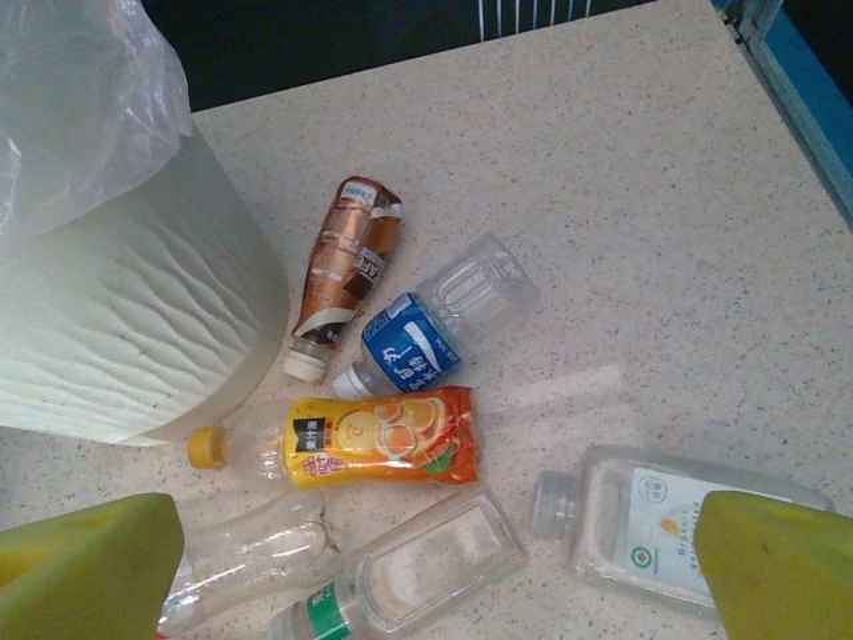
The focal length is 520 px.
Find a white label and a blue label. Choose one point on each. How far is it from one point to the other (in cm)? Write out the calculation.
White label: pixel (664, 507), depth ≈ 30.1 cm
Blue label: pixel (401, 339), depth ≈ 35.7 cm
Gap in the image plane ≈ 18.3 cm
Depth gap = 35.7 - 30.1 = 5.6 cm
Distance = √(gap in the image plane² + depth gap²) = √(18.3² + 5.6²) = 19.1 cm
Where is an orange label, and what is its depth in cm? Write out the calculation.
Location: (413, 436)
Edge pixels: (282, 446), (471, 434)
Apparent span = √((471 - 282)² + (446 - 434)²) = 189 px
Real span ≈ 12.2 cm
Depth = focal length · real span / apparent span = 520 · 12.2 / 189 = 33.6 cm
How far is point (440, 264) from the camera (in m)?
0.45
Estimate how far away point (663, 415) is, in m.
0.37
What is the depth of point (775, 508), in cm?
8.1
